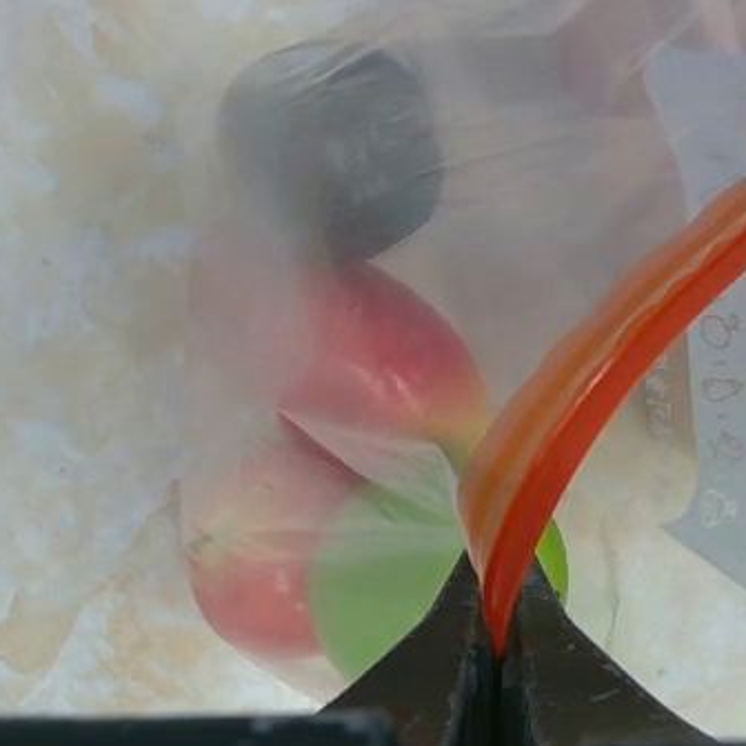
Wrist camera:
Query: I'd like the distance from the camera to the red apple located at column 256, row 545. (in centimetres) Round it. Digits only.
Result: 34
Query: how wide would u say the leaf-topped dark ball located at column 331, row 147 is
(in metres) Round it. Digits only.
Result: 0.09
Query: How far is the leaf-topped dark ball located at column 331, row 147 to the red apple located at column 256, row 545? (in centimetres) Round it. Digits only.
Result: 17
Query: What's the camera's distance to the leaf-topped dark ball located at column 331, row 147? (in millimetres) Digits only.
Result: 361
